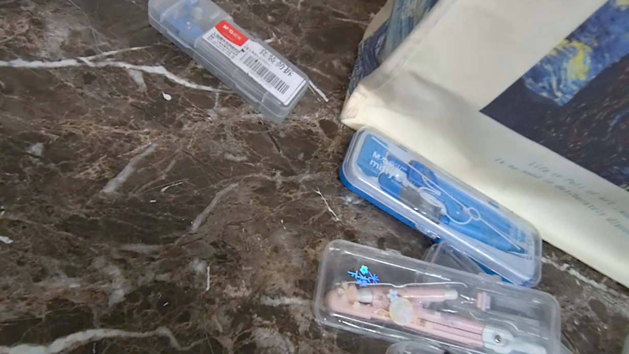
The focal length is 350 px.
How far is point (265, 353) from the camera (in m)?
0.18
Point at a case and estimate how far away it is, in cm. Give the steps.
Location: (250, 67)
Opposite edges: (208, 70), (241, 28)
Apparent size = √((241 − 208)² + (70 − 28)²) = 53 px
Real size ≈ 4.0 cm
Depth = focal length × real size ÷ apparent size = 350 × 4.0 ÷ 53 = 26.4 cm
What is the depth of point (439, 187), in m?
0.25
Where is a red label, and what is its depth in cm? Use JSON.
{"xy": [226, 29], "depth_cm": 25.4}
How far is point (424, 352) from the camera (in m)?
0.18
